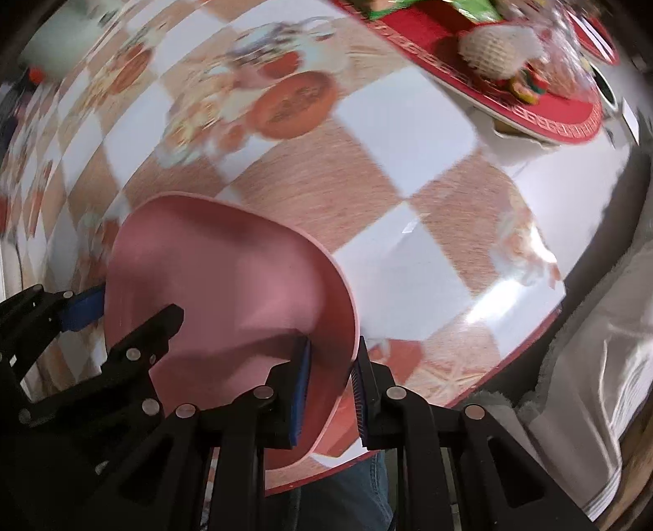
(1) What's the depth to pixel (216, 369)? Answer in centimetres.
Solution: 13.0 cm
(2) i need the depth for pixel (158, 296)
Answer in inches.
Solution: 4.8 in
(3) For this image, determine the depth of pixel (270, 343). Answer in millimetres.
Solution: 126 mm
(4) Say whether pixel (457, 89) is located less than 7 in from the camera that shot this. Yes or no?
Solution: No
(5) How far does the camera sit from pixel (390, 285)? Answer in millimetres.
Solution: 129 mm
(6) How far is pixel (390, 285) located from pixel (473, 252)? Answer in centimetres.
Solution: 5.1 cm
